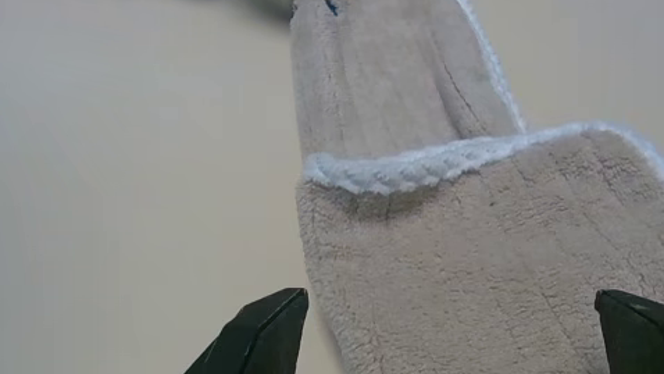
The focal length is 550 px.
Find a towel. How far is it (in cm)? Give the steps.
Position in the image: (463, 231)
Edge pixels: (306, 256), (658, 153)
Apparent span = √((658 - 306)² + (256 - 153)²) = 367 px
Physical span ≈ 13.1 cm
Distance = focal length · physical span / apparent span = 550 · 13.1 / 367 = 19.6 cm
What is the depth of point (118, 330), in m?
0.168
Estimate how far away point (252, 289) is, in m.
0.185
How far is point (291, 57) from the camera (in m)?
0.268
